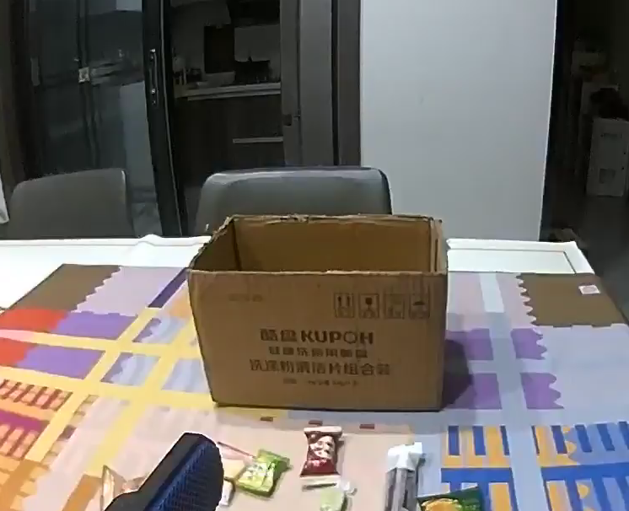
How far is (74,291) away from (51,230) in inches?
16.66

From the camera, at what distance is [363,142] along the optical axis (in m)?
1.627

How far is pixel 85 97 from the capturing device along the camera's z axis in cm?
190.0

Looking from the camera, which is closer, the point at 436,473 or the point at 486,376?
the point at 436,473

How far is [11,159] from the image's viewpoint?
1.989 meters

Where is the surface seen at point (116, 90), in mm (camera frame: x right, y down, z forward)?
(-799, -634, 1870)

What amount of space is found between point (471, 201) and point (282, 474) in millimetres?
1364

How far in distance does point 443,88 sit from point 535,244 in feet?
2.694

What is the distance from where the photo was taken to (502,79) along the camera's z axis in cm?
145.4

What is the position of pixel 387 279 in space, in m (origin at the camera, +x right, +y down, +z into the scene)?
(0.060, 0.020, 0.429)

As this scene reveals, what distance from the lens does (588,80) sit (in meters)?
3.448

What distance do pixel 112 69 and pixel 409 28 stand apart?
1142mm

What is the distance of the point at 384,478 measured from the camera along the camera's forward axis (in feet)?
1.355

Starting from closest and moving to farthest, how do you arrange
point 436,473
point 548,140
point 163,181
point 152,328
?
point 436,473, point 152,328, point 548,140, point 163,181

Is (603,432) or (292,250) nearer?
(603,432)

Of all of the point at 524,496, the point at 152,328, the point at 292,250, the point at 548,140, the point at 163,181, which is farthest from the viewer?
the point at 163,181

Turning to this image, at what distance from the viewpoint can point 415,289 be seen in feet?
1.403

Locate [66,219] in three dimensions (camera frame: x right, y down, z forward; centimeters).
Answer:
(-60.3, -9.0, 115.0)

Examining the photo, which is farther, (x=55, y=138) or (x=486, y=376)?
(x=55, y=138)

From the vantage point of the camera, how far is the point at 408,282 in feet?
1.398

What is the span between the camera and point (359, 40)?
1.503m

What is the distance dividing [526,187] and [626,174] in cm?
233.0

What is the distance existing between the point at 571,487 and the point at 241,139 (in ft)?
11.848
